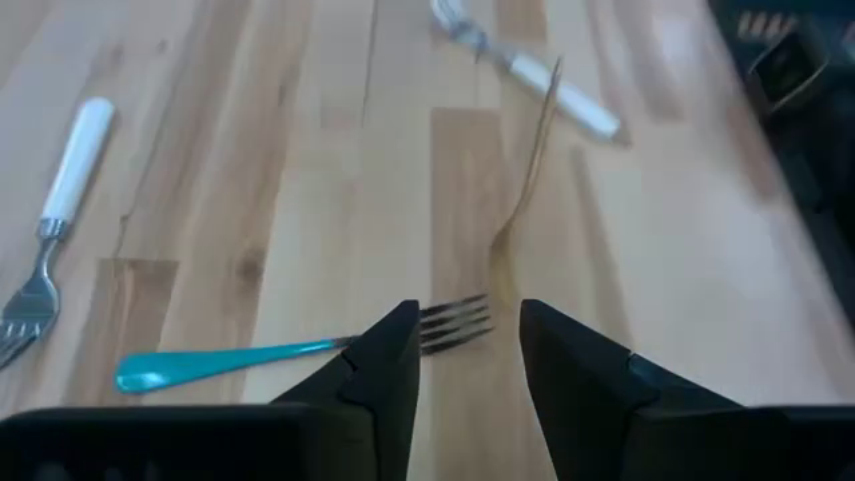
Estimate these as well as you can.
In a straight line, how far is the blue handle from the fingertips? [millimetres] 171 millimetres.
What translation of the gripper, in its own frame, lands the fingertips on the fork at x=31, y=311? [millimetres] Left 204 millimetres, down 46 millimetres and forward 86 millimetres.
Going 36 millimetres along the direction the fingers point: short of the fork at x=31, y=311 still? Yes.
